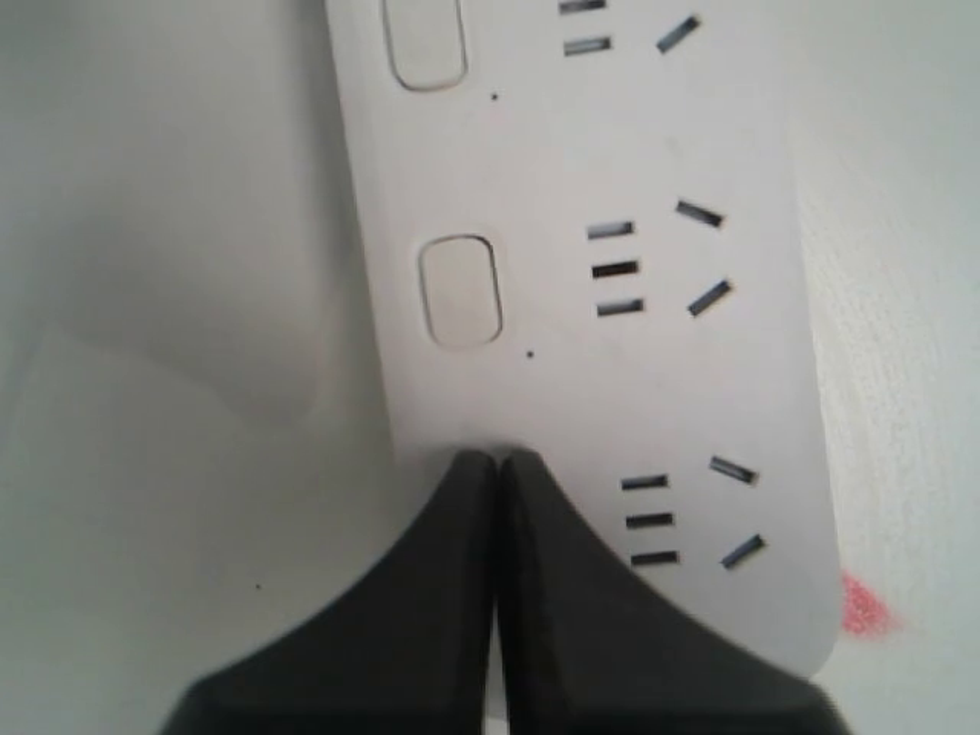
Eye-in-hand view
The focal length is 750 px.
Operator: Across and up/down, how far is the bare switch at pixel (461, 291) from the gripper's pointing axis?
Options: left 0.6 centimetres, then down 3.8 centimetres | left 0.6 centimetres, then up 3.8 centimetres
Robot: left 0.6 centimetres, then up 3.8 centimetres
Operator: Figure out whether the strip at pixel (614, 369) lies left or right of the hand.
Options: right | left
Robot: right
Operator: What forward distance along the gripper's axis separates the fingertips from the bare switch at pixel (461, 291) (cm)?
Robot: 1.6 centimetres
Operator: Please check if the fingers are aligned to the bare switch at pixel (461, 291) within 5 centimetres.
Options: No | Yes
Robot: Yes
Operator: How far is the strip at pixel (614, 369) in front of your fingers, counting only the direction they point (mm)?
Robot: 11 millimetres
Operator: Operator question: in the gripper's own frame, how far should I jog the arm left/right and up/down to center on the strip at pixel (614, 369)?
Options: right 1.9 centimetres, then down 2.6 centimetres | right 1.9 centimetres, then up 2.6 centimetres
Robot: right 1.9 centimetres, then up 2.6 centimetres
